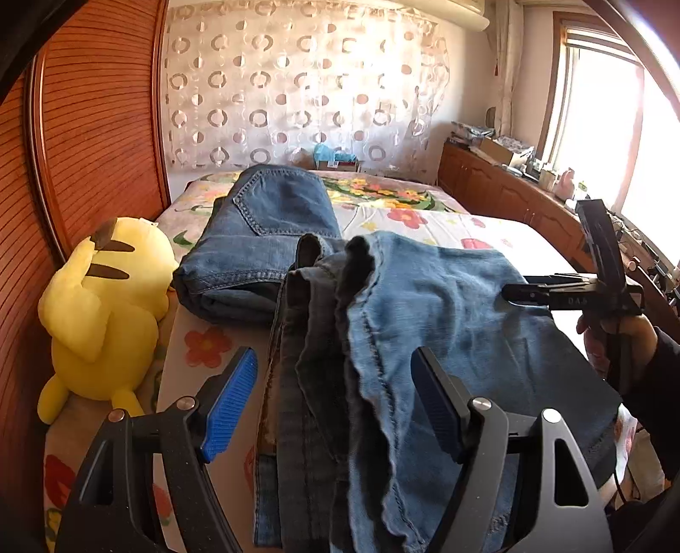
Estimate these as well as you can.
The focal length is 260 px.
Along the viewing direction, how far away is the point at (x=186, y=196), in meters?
0.924
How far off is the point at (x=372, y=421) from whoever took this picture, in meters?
0.102
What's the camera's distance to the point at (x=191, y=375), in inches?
6.7
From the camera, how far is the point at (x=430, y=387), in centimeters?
8.6
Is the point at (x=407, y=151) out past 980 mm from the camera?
yes
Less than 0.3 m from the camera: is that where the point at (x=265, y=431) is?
yes
